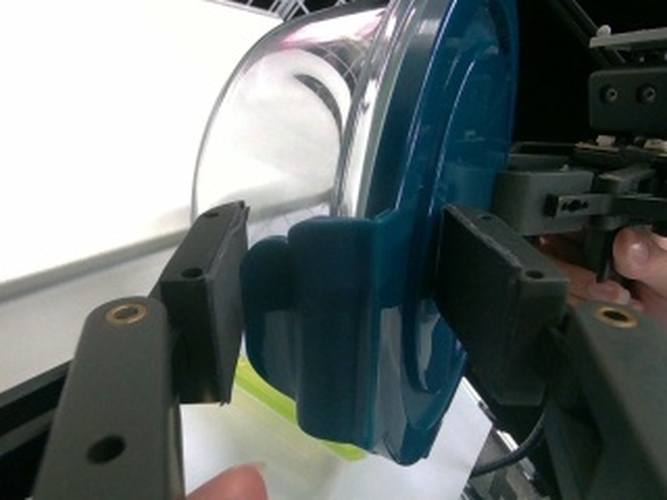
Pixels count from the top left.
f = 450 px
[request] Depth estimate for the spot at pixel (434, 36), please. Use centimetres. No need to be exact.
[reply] 10 cm
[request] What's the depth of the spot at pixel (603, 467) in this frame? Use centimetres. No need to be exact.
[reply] 6 cm
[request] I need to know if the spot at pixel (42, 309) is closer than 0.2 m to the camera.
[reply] no
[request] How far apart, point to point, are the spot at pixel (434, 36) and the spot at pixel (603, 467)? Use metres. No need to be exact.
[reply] 0.09 m
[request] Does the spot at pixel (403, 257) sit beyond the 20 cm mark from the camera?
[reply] no
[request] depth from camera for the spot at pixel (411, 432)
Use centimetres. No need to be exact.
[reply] 15 cm
